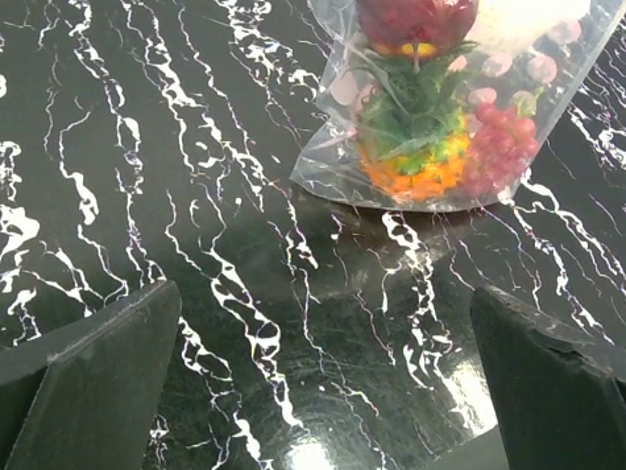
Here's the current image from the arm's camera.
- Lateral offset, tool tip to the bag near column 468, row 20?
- 8.5 cm right
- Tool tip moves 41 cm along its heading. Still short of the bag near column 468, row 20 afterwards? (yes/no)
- No
